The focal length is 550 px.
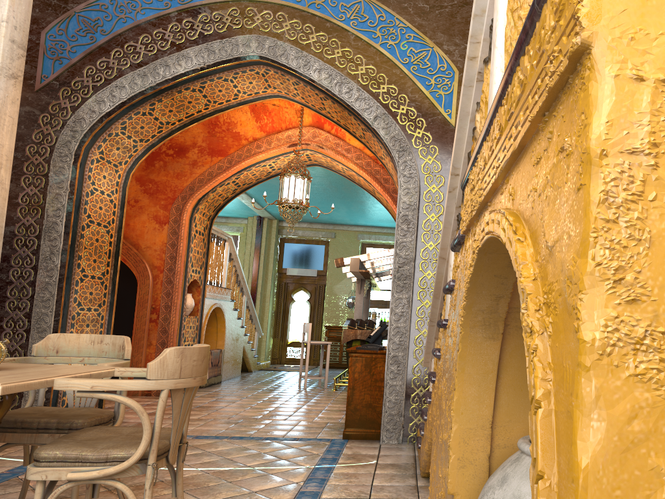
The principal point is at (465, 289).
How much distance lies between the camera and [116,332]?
32.4 feet

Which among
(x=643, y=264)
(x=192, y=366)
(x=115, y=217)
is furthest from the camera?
(x=115, y=217)

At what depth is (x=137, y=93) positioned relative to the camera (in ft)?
20.7

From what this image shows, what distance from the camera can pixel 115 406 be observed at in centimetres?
387

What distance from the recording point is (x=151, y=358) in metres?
9.16

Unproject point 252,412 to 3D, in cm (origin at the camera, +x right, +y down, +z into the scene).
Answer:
(-305, 178, 801)

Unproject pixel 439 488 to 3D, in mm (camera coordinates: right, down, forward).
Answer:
(-114, 1017, 2818)

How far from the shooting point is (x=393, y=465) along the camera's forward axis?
17.4ft

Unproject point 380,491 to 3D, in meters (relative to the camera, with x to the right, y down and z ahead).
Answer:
(-0.66, 1.62, 4.44)

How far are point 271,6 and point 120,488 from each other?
585 centimetres

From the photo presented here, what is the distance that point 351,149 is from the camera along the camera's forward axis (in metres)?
9.69

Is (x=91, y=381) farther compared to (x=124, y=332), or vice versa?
(x=124, y=332)

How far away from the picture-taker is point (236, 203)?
14905 mm

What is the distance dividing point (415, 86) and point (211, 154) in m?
4.68

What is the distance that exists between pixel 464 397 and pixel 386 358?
14.3 feet

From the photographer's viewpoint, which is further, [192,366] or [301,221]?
[301,221]

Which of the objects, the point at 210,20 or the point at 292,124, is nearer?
the point at 210,20

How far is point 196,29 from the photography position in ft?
21.1

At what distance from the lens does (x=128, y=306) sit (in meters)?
9.93

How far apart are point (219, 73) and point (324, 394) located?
591 centimetres

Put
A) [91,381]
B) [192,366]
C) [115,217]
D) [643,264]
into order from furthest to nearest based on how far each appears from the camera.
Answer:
1. [115,217]
2. [192,366]
3. [91,381]
4. [643,264]

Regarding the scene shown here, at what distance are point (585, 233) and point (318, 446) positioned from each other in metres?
5.75

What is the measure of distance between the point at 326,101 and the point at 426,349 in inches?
143
